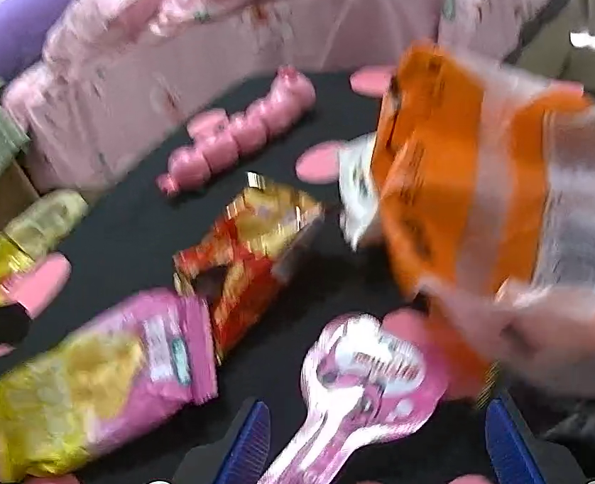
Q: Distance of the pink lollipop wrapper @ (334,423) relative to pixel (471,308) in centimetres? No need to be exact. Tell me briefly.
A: ~6 centimetres
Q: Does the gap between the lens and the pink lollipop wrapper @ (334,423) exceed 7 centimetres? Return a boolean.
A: True
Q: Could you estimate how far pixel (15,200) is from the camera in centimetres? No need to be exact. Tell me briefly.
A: Roughly 183 centimetres from the viewpoint.
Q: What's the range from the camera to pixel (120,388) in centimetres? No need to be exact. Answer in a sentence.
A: That's 16 centimetres.
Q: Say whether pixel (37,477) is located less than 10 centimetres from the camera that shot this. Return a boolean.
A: False
